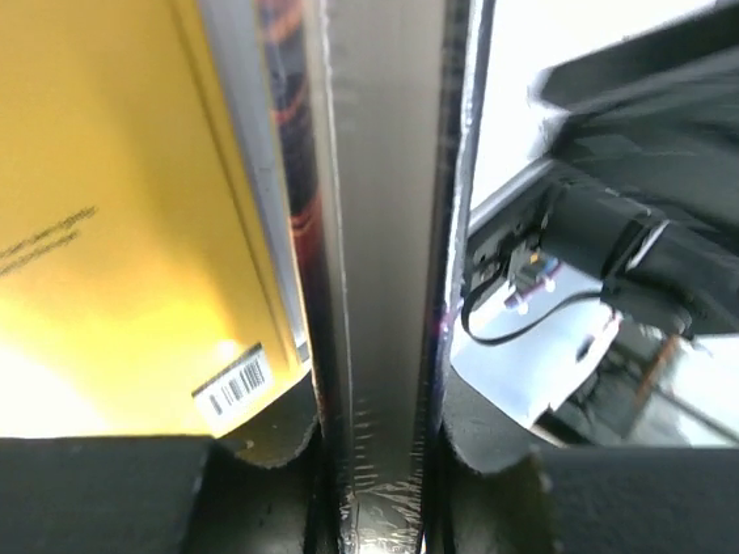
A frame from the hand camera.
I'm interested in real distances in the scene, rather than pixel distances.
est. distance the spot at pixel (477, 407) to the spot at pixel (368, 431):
3 centimetres
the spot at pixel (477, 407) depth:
9 centimetres
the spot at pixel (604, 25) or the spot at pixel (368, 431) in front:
the spot at pixel (368, 431)
